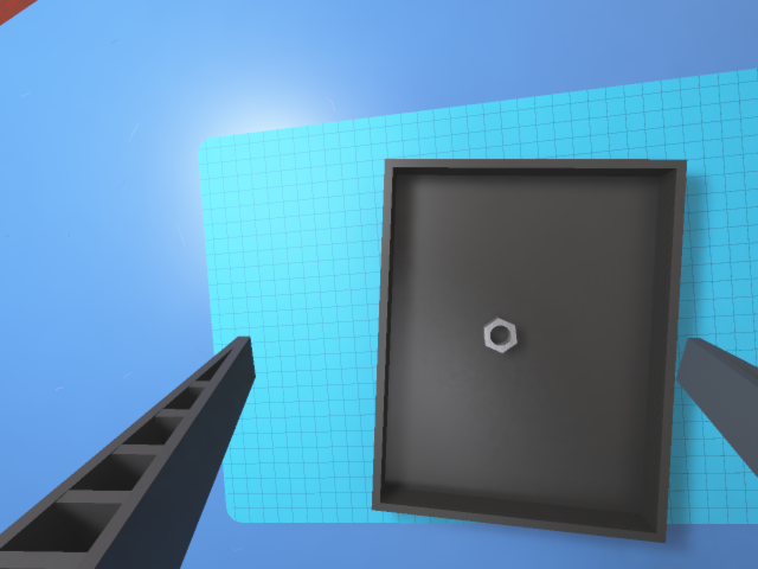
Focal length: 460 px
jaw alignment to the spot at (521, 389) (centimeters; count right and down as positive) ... (7.0, 12.4)
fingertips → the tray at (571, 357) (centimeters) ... 21.8
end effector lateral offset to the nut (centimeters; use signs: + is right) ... 5.5
